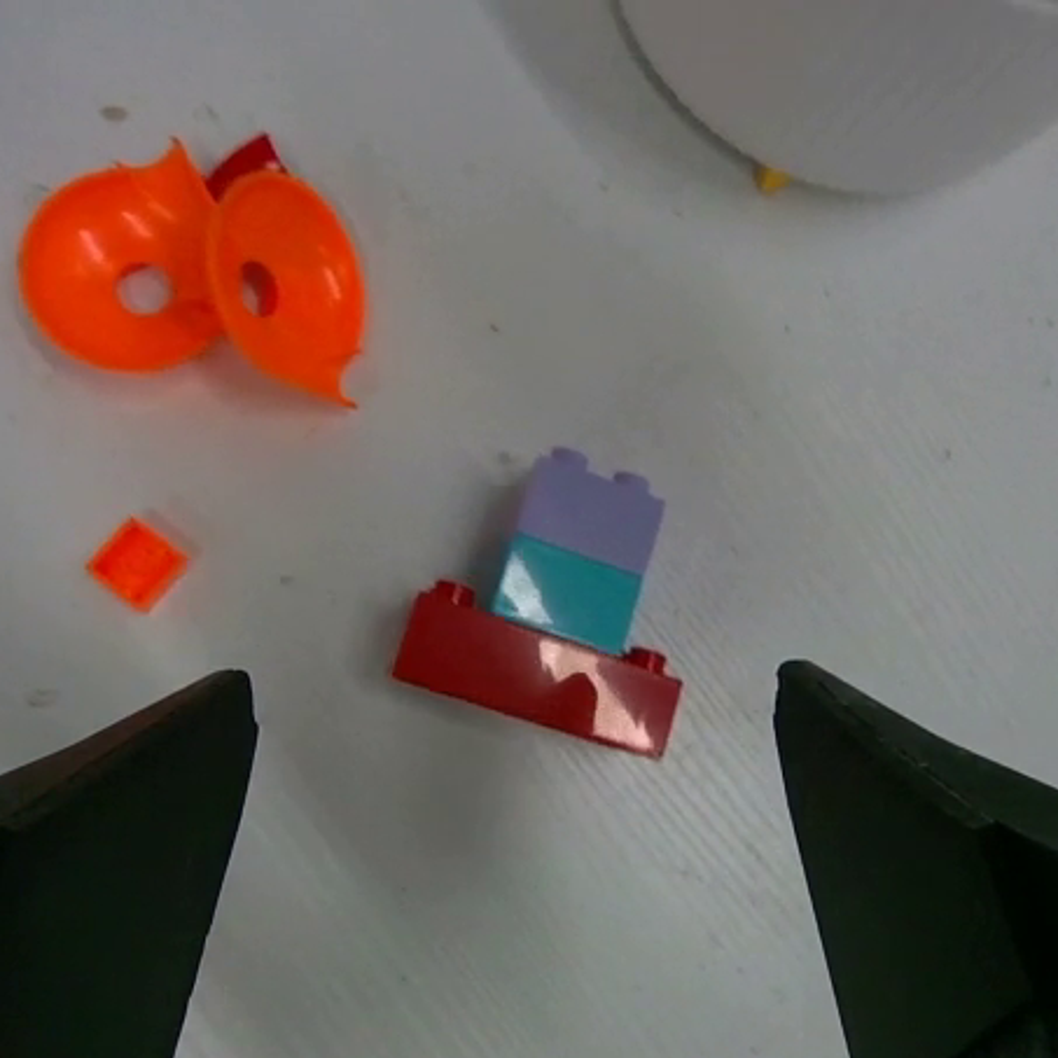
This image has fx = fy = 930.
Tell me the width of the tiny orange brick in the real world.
Around 1.7 cm.
